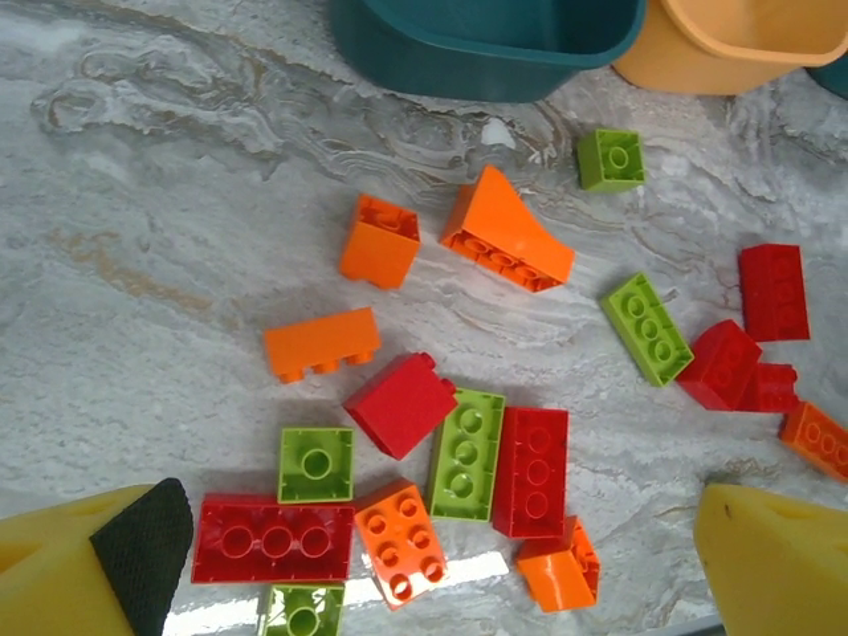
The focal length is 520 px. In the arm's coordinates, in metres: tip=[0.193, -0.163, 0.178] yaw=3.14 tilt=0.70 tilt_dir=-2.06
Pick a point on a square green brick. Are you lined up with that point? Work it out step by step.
Square green brick: pixel (316, 456)
Where the gripper would land if lowered vertically: (317, 448)
Error right in the picture: about -0.001 m
Error up in the picture: about -0.004 m
Picture right, in the arm's axes = (cos(yaw), sin(yaw)) = (cos(3.14), sin(3.14)) = (-1.000, 0.002)
Picture up, in the arm's axes = (-sin(yaw), cos(yaw)) = (-0.002, -1.000)
Move = error right * picture right + error up * picture up = -0.001 * (-1.000, 0.002) + (-0.004) * (-0.002, -1.000) = (0.001, 0.004) m
Target = tip + move = (0.193, -0.163) + (0.001, 0.004) = (0.194, -0.159) m
Length of the move = sqrt(0.001^2 + 0.004^2) = 0.004 m
Lined up (within 0.02 m)? 0.004 < 0.02, so yes
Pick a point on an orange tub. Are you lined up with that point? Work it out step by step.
Orange tub: pixel (702, 47)
Where the gripper would land if lowered vertically: (317, 448)
Error right in the picture: about 0.191 m
Error up in the picture: about 0.208 m
Picture right, in the arm's axes = (cos(yaw), sin(yaw)) = (cos(3.14), sin(3.14)) = (-1.000, 0.002)
Picture up, in the arm's axes = (-sin(yaw), cos(yaw)) = (-0.002, -1.000)
Move = error right * picture right + error up * picture up = 0.191 * (-1.000, 0.002) + 0.208 * (-0.002, -1.000) = (-0.191, -0.208) m
Target = tip + move = (0.193, -0.163) + (-0.191, -0.208) = (0.002, -0.371) m
Length of the move = sqrt((-0.191)^2 + (-0.208)^2) = 0.282 m
Lined up (within 0.02 m)? 0.282 >= 0.02, so no
